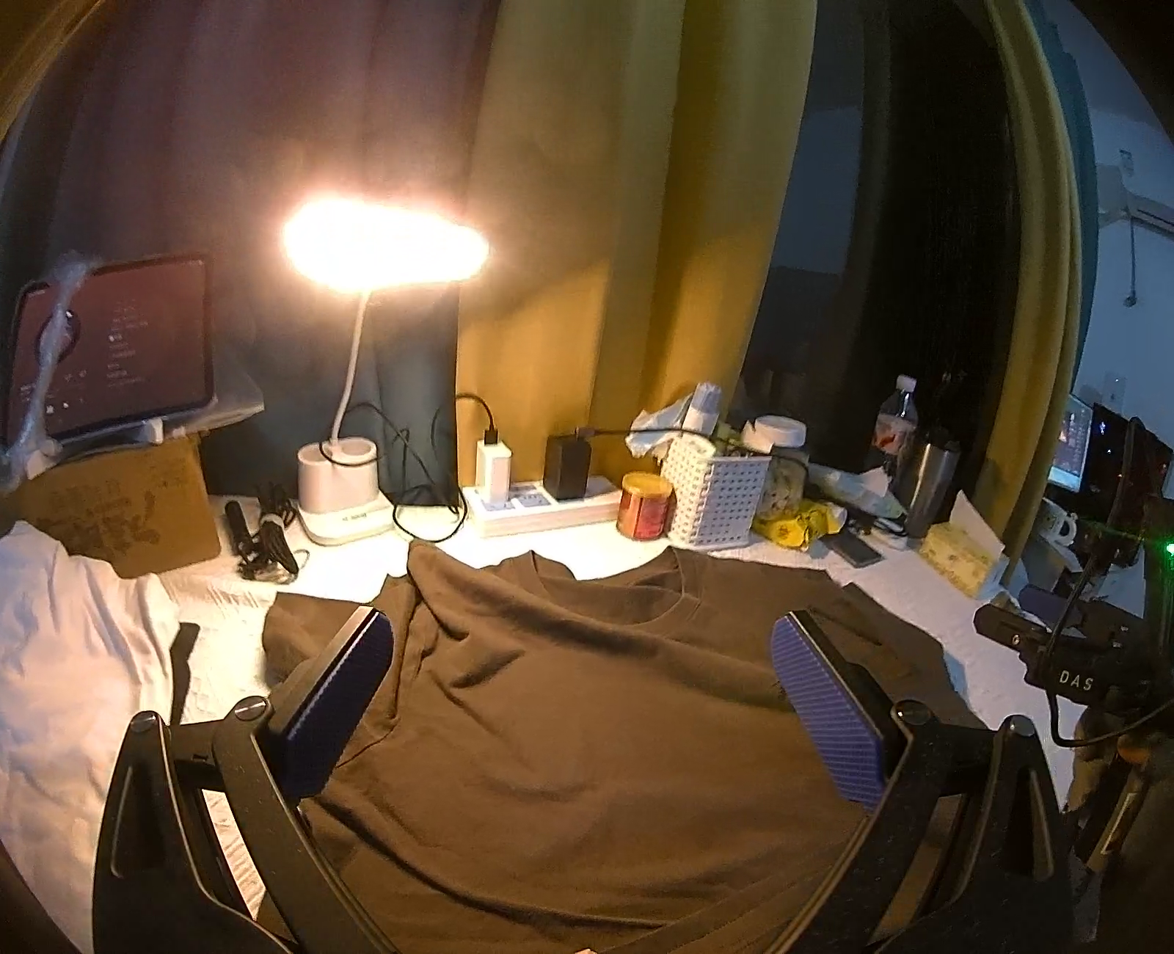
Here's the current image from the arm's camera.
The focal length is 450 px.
<question>Can the hand, opened 2.8 cm, get around the red tin? Yes or no?</question>
<answer>no</answer>
<question>Depth of the lit desk lamp from the viewer, in cm?</question>
<answer>~27.1 cm</answer>
<question>How do the dark brown T-shirt and the power strip compare, which is closer to the camera?</question>
<answer>the dark brown T-shirt</answer>
<question>What's the z-distance of the white perforated basket from the camera, in cm?</question>
<answer>~47.3 cm</answer>
